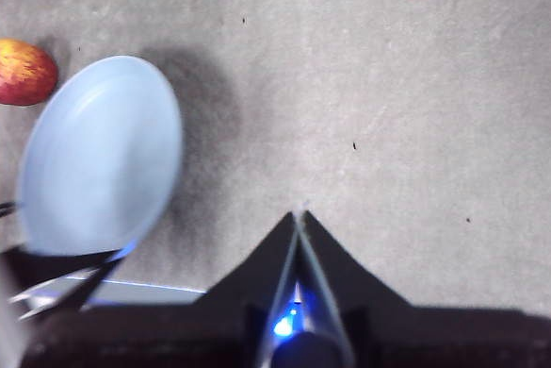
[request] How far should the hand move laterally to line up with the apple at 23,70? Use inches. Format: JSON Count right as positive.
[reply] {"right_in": -11.6}
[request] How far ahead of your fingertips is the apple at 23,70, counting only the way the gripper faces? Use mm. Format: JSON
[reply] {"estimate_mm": 336}
